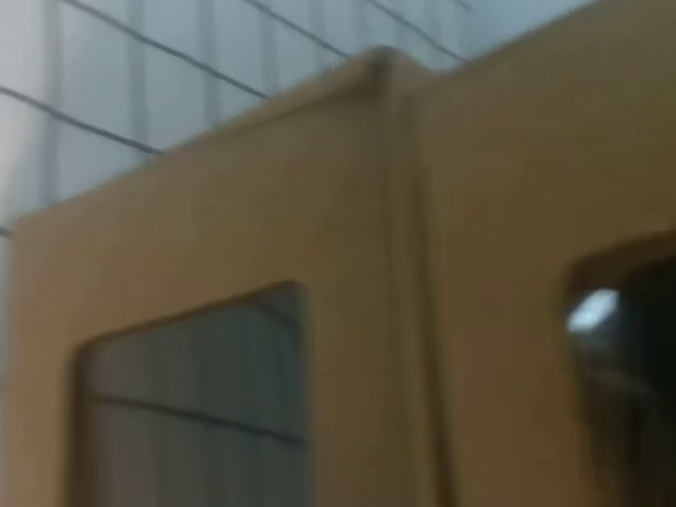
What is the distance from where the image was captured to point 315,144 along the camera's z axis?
8.78 inches

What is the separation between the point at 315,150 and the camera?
0.22m

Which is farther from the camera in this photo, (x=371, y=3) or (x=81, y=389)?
(x=371, y=3)

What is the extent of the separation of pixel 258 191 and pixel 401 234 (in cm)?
4.3

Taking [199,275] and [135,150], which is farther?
[135,150]

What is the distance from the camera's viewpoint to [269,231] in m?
0.23

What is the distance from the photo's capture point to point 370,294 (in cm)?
20.6

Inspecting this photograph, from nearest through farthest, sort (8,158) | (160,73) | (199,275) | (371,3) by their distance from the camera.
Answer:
(199,275) → (8,158) → (160,73) → (371,3)

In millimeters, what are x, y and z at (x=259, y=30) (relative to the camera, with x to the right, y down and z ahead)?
(-35, -100, 434)

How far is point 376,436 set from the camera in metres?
0.20

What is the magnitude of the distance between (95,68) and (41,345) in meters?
0.12

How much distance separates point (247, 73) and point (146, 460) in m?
0.22

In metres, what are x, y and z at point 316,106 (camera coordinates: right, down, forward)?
(-0.005, -0.034, 0.225)

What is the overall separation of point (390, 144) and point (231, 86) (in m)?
0.20

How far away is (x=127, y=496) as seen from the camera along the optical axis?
0.24m

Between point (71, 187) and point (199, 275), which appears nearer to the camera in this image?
point (199, 275)

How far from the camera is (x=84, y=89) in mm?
339

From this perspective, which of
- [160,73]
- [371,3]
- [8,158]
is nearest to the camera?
[8,158]

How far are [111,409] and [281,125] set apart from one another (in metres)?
0.09

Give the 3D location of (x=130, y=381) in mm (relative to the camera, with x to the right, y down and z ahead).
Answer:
(-54, 33, 247)

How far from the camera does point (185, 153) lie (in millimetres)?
248

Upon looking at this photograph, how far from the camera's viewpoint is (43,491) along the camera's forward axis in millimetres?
255
